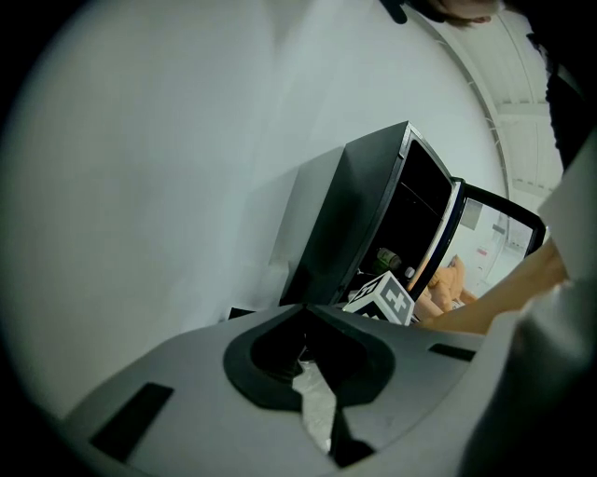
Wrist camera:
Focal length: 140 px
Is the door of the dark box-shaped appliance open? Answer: Yes, its door is open.
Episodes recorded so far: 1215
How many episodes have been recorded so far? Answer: 1215 episodes have been recorded so far.
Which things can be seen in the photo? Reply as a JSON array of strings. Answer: ["dark box-shaped appliance", "open door with a dark frame", "white block with black markings", "pale wall", "grey gripper", "bare skin"]
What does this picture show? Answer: A tilted fisheye view from a gripper shows a dark box-shaped appliance with its door open, next to a plain pale wall.
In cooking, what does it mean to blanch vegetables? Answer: It means boiling them briefly and then cooling them quickly in ice water.
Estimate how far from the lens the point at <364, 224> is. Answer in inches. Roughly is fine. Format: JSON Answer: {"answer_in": 15}
